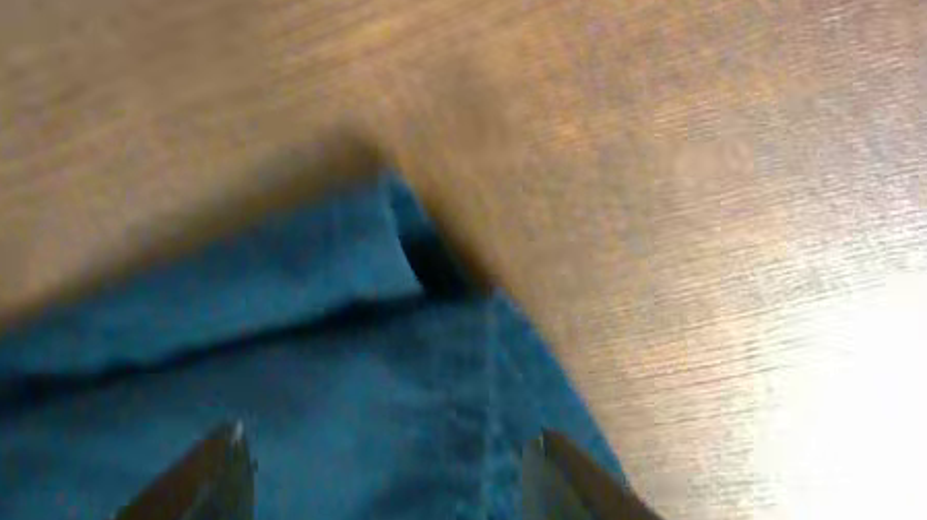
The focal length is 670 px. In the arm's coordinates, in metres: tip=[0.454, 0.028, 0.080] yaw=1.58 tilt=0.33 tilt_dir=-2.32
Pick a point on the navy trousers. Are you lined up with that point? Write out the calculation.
Navy trousers: pixel (329, 403)
Going straight down, the gripper lands at: (463, 284)
Gap right in the picture ≈ -0.035 m
Gap up in the picture ≈ -0.035 m
Picture right, in the arm's axes = (cos(yaw), sin(yaw)) = (cos(1.58), sin(1.58)) = (-0.009, 1.000)
Picture up, in the arm's axes = (-sin(yaw), cos(yaw)) = (-1.000, -0.009)
Move = gap right × picture right + gap up × picture up = -0.035 × (-0.009, 1.000) + (-0.035) × (-1.000, -0.009) = (0.035, -0.035) m
Goal = tip + move = (0.454, 0.028) + (0.035, -0.035) = (0.489, -0.007) m
Distance to move = √(0.035² + (-0.035)²) = 0.049 m
Lined up (within 0.02 m)? 0.049 ≥ 0.02, so no
